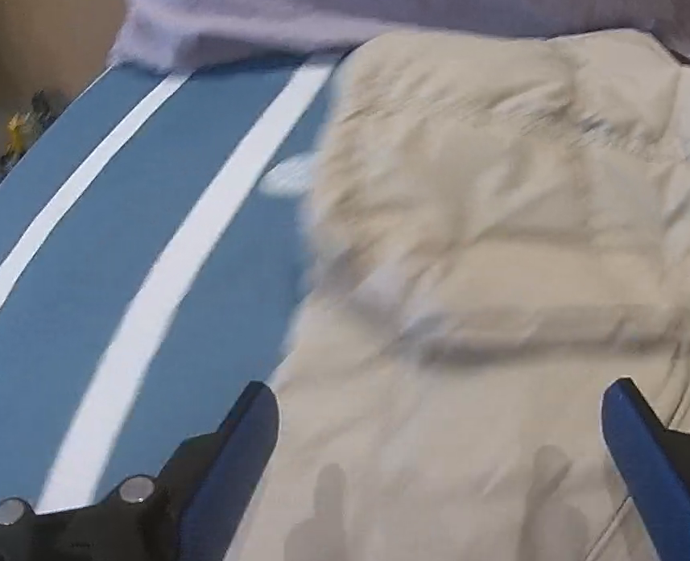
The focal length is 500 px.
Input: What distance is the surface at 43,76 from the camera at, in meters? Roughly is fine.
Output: Approximately 0.71 meters.
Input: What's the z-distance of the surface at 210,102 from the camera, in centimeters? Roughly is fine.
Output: Roughly 36 centimeters from the viewpoint.
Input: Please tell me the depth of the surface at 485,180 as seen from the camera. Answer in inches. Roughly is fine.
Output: 7 inches.
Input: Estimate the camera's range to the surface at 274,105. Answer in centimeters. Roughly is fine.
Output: I'd say 34 centimeters.
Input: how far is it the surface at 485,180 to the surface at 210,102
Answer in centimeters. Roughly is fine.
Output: Roughly 26 centimeters in a straight line.
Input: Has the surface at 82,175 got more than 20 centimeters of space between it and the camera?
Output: yes
